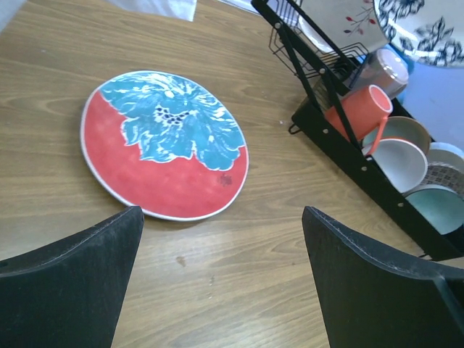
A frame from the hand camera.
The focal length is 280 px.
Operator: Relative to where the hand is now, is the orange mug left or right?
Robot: Looks like right.
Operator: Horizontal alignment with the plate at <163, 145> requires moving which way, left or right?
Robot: Hmm, left.
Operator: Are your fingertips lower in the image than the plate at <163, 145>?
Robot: Yes.
